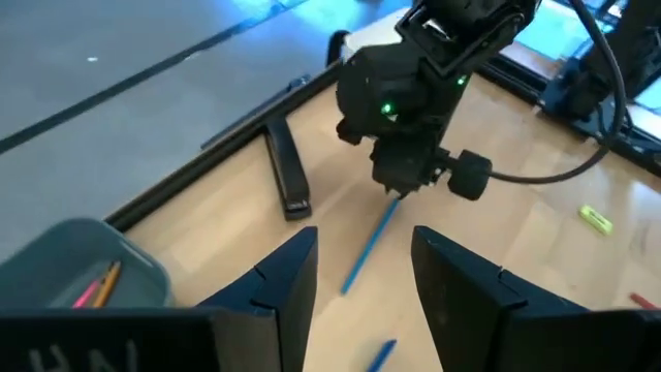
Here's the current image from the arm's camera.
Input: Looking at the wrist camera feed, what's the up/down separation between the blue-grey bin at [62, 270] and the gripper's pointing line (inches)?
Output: 5.6 down
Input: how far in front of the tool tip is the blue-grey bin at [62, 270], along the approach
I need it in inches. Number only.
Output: 7.8
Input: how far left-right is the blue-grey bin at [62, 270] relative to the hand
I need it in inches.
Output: 11.6 to the left
